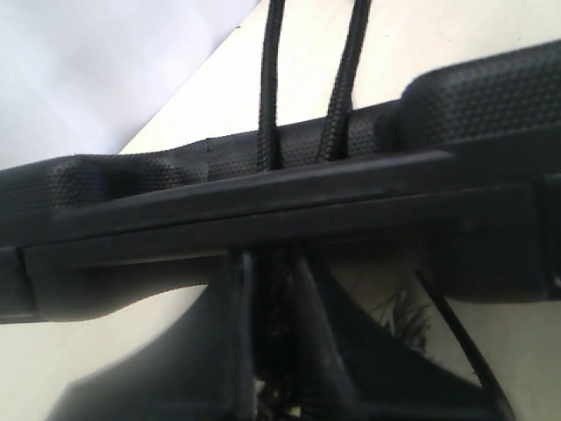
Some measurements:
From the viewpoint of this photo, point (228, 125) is 492mm away.
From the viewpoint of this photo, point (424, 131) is 92mm away.
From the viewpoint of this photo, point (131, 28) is 541mm away.
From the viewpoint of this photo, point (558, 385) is 200mm away.
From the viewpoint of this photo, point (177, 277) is 134mm away.
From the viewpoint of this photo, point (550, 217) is 84mm away.
